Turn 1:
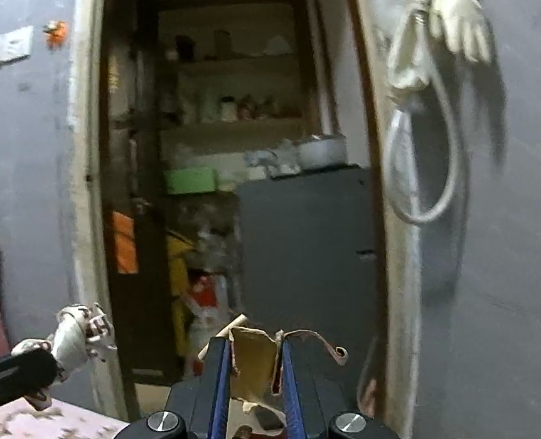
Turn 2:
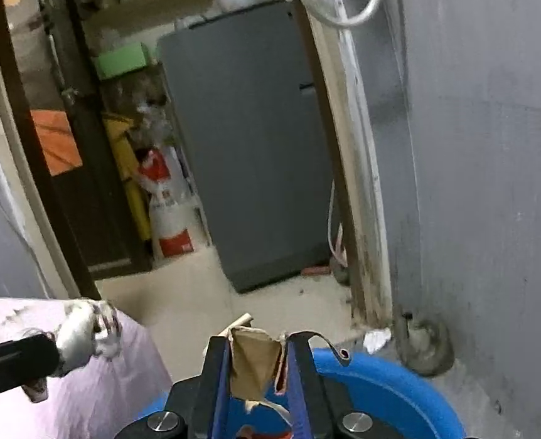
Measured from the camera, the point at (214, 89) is 101.9 cm away.
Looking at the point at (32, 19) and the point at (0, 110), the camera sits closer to the point at (0, 110).
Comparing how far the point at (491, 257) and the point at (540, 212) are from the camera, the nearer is the point at (540, 212).
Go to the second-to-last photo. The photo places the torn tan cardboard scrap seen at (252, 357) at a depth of 11.3 cm.
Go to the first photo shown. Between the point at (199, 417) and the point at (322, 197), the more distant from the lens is the point at (322, 197).
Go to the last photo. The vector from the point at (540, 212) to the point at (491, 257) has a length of 15.9 cm.
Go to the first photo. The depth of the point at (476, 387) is 68.0 cm.
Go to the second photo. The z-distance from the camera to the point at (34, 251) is 71.0 cm.
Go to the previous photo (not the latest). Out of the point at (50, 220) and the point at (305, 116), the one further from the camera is the point at (305, 116).
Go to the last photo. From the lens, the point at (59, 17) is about 123.3 cm away.
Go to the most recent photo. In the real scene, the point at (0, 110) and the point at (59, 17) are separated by 89.8 cm, point to point.
